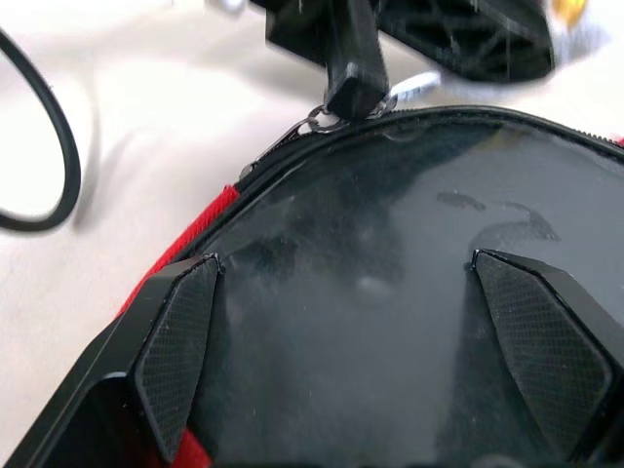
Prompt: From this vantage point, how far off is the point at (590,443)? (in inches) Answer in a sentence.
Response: The z-distance from the camera to the point at (590,443) is 2.4 inches.

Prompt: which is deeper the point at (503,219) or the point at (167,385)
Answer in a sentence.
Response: Between the point at (503,219) and the point at (167,385), the one lying at greater depth is the point at (503,219).

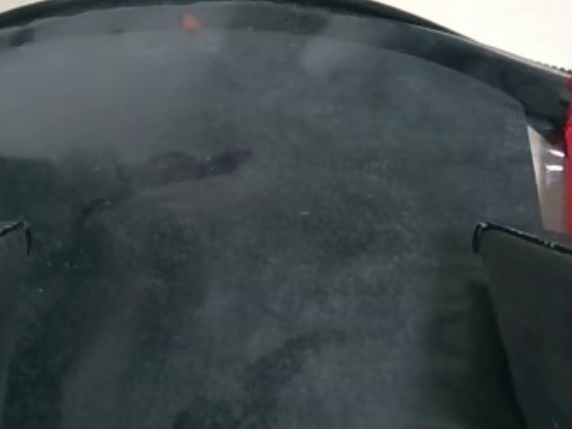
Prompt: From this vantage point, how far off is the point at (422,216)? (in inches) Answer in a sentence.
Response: The z-distance from the camera to the point at (422,216) is 4.6 inches.

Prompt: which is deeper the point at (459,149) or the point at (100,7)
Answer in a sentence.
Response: Between the point at (459,149) and the point at (100,7), the one lying at greater depth is the point at (100,7).

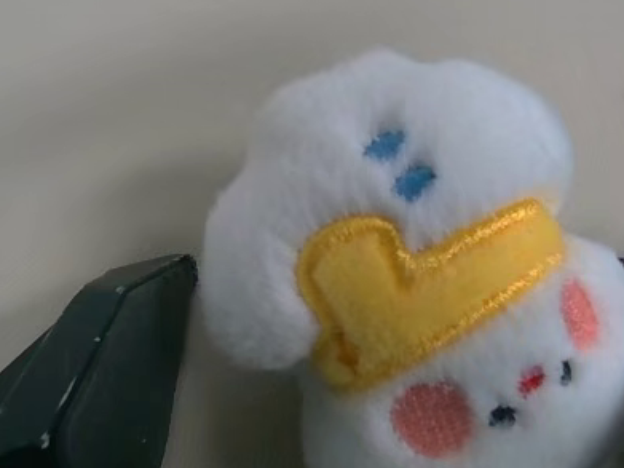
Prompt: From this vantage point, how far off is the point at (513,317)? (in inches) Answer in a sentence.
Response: The z-distance from the camera to the point at (513,317) is 2.9 inches.

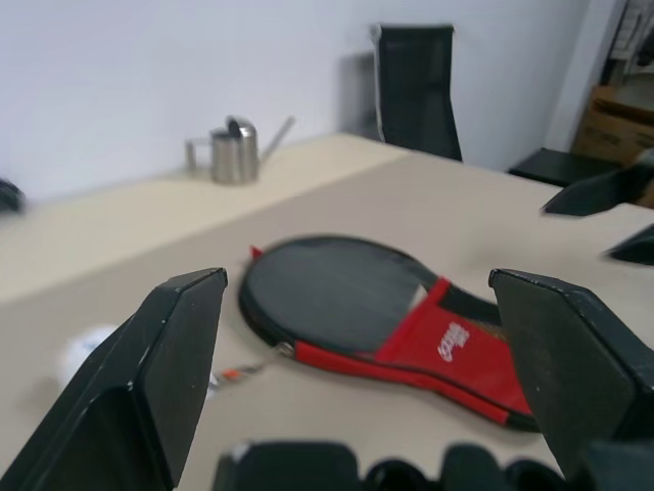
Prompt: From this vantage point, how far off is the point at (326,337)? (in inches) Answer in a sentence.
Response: The z-distance from the camera to the point at (326,337) is 12.0 inches.

